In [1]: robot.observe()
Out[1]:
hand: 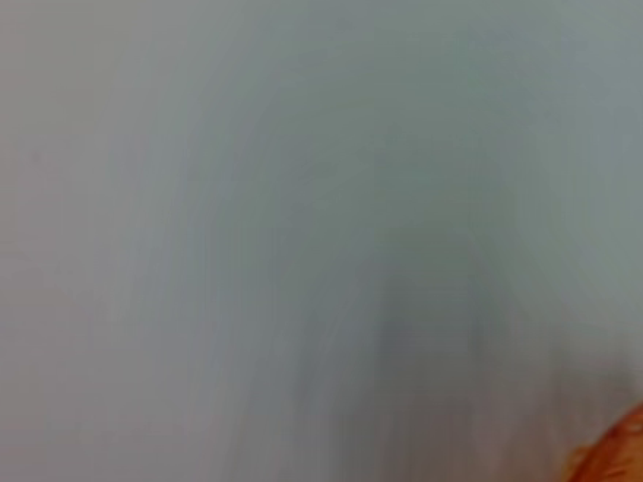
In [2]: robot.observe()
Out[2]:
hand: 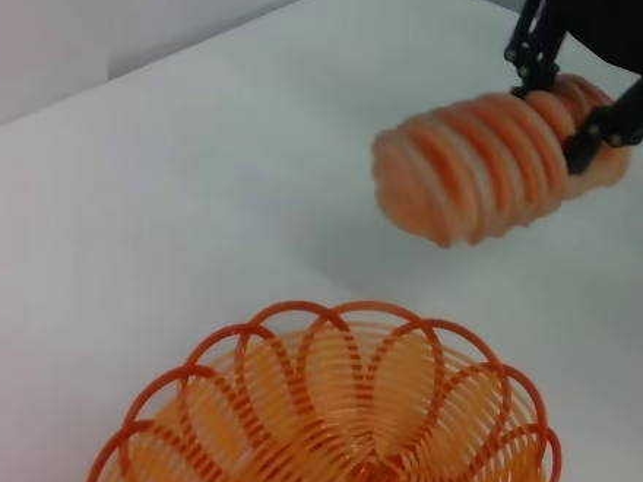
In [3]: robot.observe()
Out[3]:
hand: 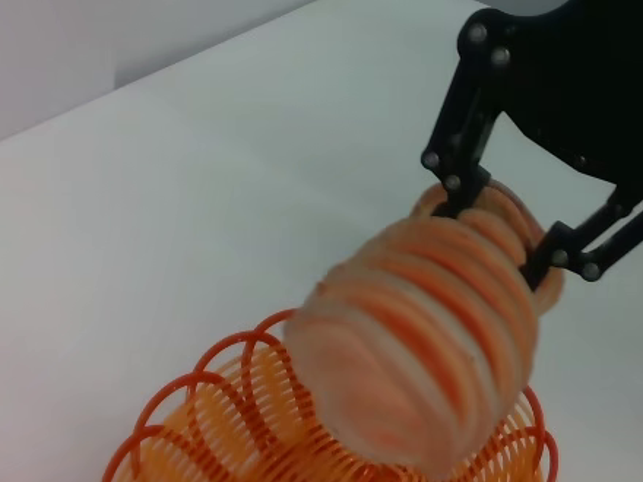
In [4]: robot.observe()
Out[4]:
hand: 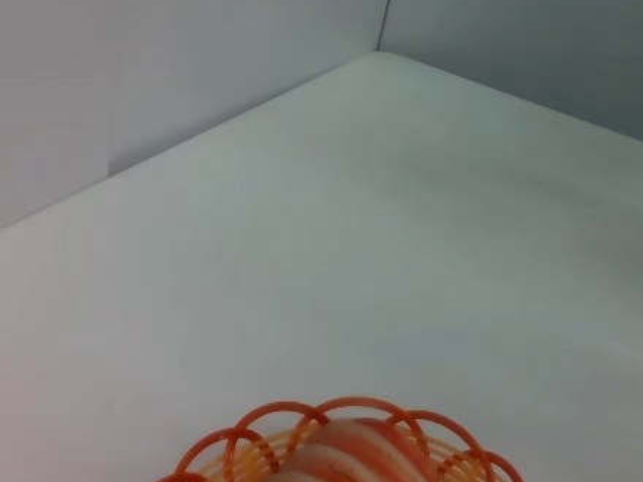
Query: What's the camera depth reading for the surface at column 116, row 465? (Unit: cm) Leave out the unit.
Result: 36.8
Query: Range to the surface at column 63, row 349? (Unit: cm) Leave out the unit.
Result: 42.0
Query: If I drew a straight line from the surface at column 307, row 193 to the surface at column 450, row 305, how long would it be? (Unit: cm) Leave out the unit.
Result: 13.4
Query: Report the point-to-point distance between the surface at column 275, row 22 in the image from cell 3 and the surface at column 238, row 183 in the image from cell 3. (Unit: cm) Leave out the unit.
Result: 22.8
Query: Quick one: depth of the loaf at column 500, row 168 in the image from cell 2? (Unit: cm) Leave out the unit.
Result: 34.3
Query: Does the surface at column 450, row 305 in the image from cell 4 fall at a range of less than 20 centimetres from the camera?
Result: No.
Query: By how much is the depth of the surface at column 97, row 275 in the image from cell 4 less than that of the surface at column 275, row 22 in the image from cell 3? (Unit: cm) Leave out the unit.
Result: 20.2
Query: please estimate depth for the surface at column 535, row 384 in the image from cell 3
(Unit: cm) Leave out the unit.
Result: 40.0
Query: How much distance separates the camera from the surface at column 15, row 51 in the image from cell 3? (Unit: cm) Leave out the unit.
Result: 45.6
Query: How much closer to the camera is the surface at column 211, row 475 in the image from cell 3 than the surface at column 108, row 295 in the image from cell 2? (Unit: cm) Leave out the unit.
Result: 8.3
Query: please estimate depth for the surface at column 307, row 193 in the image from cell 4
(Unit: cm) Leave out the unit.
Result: 58.0
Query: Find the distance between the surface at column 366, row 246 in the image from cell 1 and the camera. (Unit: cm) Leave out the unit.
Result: 23.4
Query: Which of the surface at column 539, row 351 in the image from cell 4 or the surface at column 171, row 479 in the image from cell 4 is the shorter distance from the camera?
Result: surface at column 171, row 479 in the image from cell 4
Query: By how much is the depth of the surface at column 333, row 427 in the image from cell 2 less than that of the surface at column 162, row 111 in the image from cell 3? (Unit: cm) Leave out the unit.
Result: 20.8
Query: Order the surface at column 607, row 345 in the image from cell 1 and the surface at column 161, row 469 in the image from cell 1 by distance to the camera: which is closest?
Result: surface at column 161, row 469 in the image from cell 1
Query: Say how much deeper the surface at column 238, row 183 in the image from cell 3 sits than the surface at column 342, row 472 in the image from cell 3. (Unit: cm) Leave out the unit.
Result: 16.6
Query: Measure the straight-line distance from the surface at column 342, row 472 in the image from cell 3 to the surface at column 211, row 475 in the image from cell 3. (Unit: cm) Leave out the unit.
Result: 4.9
